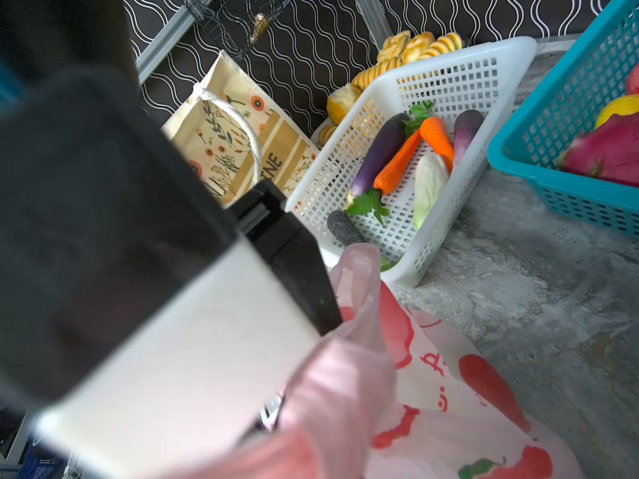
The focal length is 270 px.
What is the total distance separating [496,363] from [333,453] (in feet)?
0.936

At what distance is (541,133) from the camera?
0.293m

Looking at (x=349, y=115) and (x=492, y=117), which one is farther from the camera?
(x=349, y=115)

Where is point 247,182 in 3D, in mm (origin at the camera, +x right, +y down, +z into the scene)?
(-136, -100, 494)

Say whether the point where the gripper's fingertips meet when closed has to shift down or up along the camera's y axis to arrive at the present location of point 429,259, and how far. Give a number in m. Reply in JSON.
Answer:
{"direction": "up", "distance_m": 0.024}

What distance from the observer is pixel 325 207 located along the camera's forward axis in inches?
19.68

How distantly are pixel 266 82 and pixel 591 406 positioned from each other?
744mm

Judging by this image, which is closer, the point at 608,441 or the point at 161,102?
the point at 608,441

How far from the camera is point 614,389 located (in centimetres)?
22.9

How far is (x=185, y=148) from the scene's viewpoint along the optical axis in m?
0.424

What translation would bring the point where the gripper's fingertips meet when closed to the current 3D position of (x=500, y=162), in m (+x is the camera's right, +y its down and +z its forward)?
(0.180, -0.119, 0.171)

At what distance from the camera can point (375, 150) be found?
490mm

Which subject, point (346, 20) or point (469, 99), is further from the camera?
point (346, 20)

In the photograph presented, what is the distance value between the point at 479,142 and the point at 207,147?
0.402 meters

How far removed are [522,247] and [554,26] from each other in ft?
1.345

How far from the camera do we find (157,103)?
56.2 centimetres

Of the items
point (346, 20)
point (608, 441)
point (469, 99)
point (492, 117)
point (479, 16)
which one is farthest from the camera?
point (346, 20)

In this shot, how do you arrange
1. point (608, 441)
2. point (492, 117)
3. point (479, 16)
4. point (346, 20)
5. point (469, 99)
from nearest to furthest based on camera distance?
point (608, 441), point (492, 117), point (469, 99), point (479, 16), point (346, 20)

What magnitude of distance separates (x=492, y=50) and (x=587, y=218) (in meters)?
0.232

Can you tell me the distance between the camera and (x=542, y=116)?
28.6 centimetres

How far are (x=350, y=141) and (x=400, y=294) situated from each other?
282 millimetres

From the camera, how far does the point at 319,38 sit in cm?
67.8

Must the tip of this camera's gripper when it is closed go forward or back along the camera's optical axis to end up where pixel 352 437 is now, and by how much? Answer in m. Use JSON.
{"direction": "back", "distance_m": 0.017}

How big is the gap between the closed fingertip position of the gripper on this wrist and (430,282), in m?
0.305

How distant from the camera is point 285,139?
0.537 metres

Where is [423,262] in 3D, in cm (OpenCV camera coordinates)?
(12.7, 2.6, 33.8)

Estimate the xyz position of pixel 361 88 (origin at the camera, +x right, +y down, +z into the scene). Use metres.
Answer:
(0.107, -0.366, 0.689)
